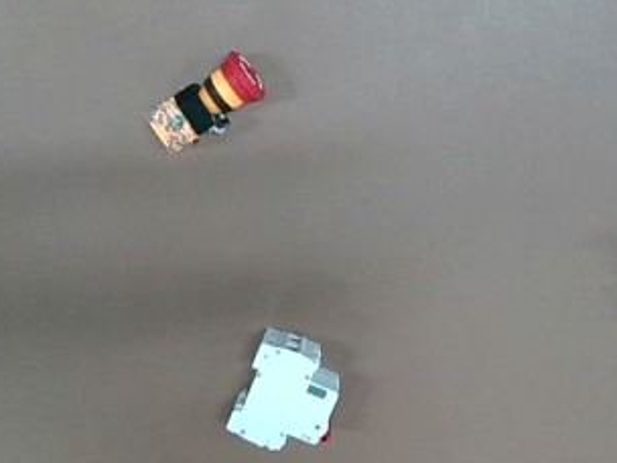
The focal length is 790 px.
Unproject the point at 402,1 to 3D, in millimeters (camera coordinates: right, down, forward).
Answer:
(66, -160, 539)

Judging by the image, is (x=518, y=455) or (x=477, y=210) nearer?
(x=477, y=210)

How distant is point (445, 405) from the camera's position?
23.59 inches

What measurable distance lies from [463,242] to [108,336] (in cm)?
27.7

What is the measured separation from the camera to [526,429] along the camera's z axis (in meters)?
0.60

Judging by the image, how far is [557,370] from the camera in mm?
587

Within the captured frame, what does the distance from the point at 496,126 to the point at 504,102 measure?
18 mm

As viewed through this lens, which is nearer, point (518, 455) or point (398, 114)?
point (398, 114)

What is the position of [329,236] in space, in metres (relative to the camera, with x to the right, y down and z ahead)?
(0.016, 0.004, 0.578)

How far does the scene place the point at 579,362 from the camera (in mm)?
584

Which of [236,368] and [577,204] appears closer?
[577,204]

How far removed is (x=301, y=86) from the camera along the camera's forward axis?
557mm

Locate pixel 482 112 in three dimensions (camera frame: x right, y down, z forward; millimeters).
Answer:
(124, -84, 551)

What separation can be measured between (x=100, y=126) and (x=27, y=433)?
0.25m

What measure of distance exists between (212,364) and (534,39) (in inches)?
13.25

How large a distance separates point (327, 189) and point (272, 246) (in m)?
0.06

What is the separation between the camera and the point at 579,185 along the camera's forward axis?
0.56m

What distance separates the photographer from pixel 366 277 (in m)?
0.58

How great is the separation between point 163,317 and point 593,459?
0.35 meters

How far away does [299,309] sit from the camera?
23.31 inches

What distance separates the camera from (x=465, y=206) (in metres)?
0.57
